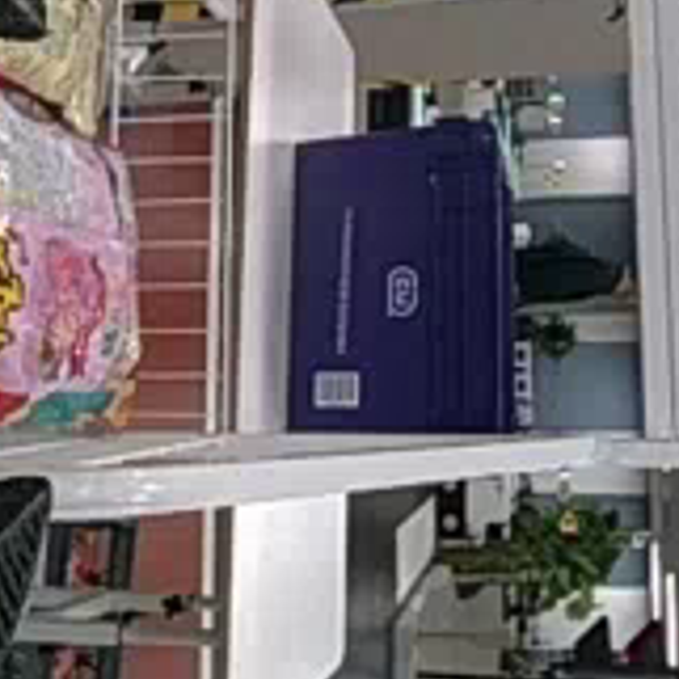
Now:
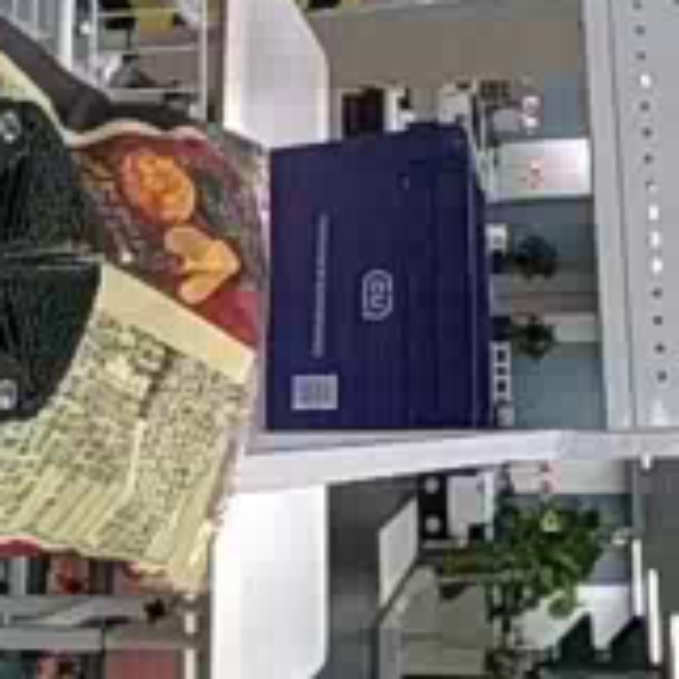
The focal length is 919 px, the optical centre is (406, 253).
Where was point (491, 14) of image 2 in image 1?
[519, 10]
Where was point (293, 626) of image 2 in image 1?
[310, 624]
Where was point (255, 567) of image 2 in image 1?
[273, 566]
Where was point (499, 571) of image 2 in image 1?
[516, 571]
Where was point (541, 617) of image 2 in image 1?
[558, 618]
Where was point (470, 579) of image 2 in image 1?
[486, 579]
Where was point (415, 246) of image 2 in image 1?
[441, 244]
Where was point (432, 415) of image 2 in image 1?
[454, 416]
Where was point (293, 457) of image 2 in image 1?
[312, 462]
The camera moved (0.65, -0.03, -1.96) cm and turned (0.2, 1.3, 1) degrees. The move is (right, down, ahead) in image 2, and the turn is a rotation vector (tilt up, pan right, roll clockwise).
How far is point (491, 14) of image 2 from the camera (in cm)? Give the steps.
Match in image 1: (519, 10)
Lens distortion: small
Without the rotation = (519, 10) rotated by (-0.2, -1.3, -1) degrees = (494, 12)
Disparity in x = 494 - 491 = 3 px, too small to triangulate
Estimated depth ≈ 263.3 cm
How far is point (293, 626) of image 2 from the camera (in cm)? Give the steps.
Match in image 1: (310, 624)
Lens distortion: small
Without the rotation = (310, 624) rotated by (-0.2, -1.3, -1) degrees = (295, 630)
Disparity in y = 630 - 626 = 4 px, too small to triangulate
Estimated depth ≈ 150.3 cm
